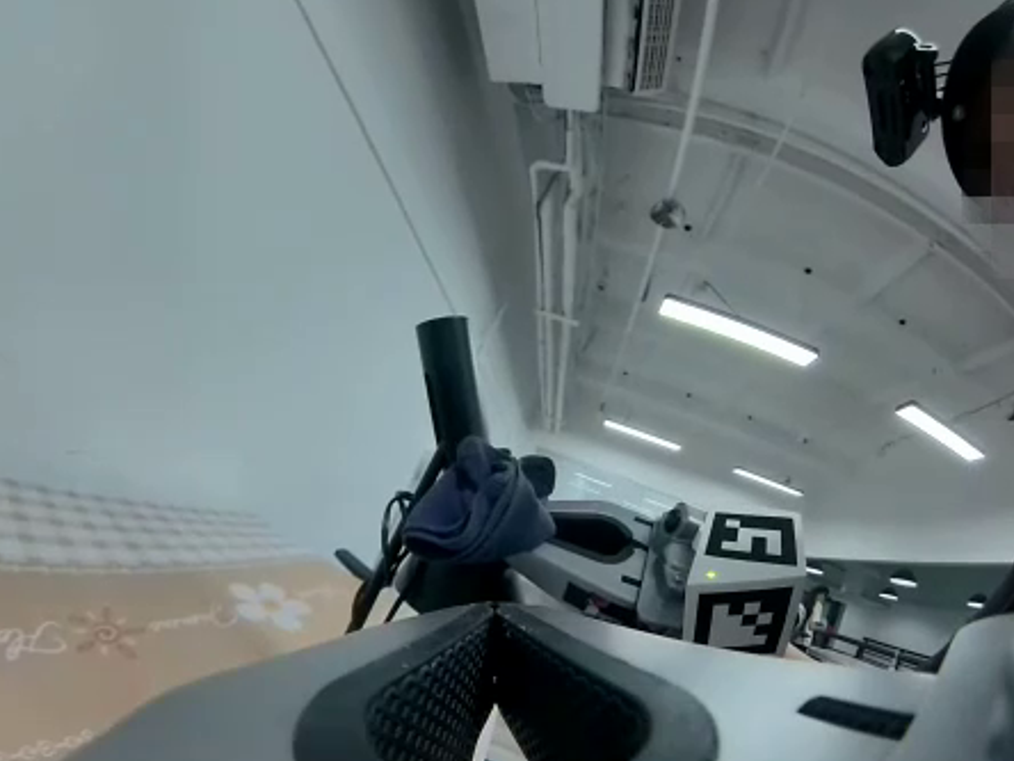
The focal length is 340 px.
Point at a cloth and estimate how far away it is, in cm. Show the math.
Location: (480, 513)
Edges: (454, 560), (522, 469)
Apparent span = sqrt((522 - 454)^2 + (560 - 469)^2) = 114 px
True span ≈ 7.3 cm
Depth = focal length * true span / apparent span = 340 * 7.3 / 114 = 21.8 cm
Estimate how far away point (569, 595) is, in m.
0.209
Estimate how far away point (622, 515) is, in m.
0.253
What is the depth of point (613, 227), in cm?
266.9
